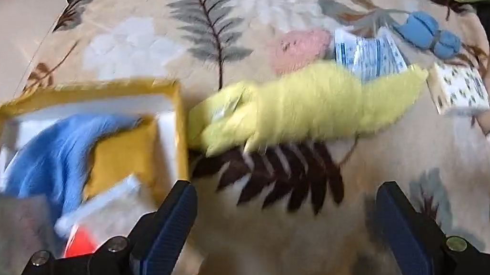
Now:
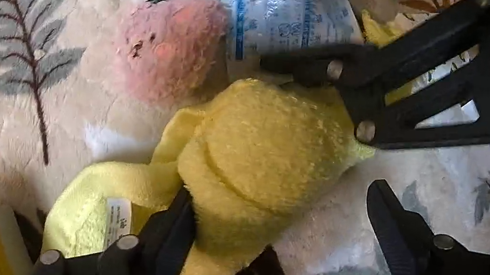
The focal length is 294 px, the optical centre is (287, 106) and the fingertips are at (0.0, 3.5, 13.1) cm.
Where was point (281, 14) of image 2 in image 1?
[365, 54]
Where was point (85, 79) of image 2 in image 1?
[253, 63]
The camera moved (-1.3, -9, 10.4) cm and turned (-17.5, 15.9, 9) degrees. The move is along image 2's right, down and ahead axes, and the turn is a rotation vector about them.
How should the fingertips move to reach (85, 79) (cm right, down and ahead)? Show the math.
Match in image 1: (253, 63)
Lens distortion: noticeable, but triangulation still works here
Without the rotation = (253, 63) rotated by (17.5, -15.9, -9) degrees = (141, -30)
Parallax in y = -30 - 79 = -109 px
Pixels from centre = -30 - 106 = -136 px
Depth = (focal length · move down - pixels from centre · move ahead) / parallax = (294 · (-9) - (-136) · 10.4) / (-109) = (-2646 - (-1414.4)) / (-109) = -1231.6 / (-109) = 11.3 cm
Right of the camera ≈ -9.4 cm
Down from the camera ≈ -1.3 cm
Offset = (right, down, depth) - fingertips = (-9.4, -1.3, 11.3) - (0.0, 3.5, 13.1) = (-9.4, -4.8, -1.8) cm
Would closing now pinch that exact spot? no
